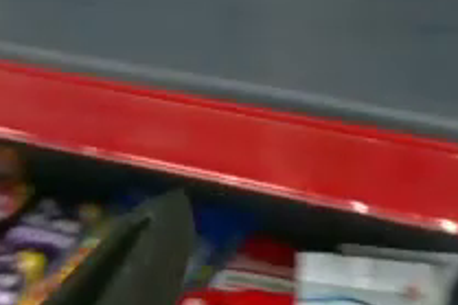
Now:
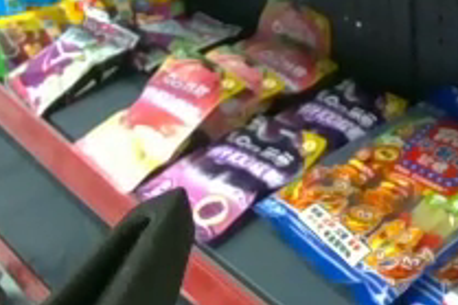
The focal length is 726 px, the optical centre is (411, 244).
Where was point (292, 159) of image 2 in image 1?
[16, 278]
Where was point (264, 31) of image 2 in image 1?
out of view
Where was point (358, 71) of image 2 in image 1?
[52, 187]
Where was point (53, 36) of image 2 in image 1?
out of view
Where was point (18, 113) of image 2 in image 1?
out of view
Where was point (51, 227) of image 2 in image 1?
out of view
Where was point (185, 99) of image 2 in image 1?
out of view
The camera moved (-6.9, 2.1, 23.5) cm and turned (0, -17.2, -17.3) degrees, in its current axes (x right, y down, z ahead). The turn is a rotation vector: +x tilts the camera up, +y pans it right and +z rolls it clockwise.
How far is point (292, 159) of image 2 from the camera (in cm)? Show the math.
Match in image 1: (16, 278)
Lens distortion: small
With the camera's turn undone = (16, 278) rotated by (0, 17.2, 17.3) degrees = (269, 198)
Disparity in y = 198 - 159 = 39 px
Pixels from centre = 198 - 244 = -46 px
Depth = (focal length * move down - pixels from centre * move ahead) / disparity = (726 * 2.1 - (-46) * 23.5) / 39 = (1524.6 - (-1081)) / 39 = 2605.6 / 39 = 66.8 cm
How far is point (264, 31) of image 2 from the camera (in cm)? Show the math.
Match in image 1: out of view, so can't triangulate
Estimated depth: about 86.6 cm
